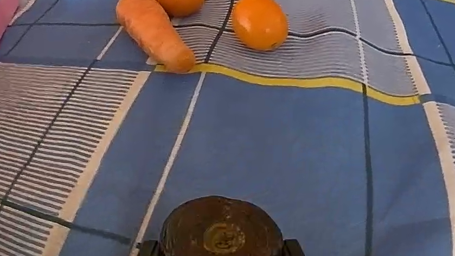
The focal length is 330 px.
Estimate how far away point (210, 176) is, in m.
0.148
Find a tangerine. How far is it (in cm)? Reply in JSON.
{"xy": [258, 21], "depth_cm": 18.4}
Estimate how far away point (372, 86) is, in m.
0.172
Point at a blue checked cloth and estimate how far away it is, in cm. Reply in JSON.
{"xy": [450, 154], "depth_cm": 14.4}
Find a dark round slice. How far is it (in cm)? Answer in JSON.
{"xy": [222, 247], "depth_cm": 10.5}
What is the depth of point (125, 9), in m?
0.206
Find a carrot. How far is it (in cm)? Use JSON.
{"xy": [140, 14], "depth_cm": 19.9}
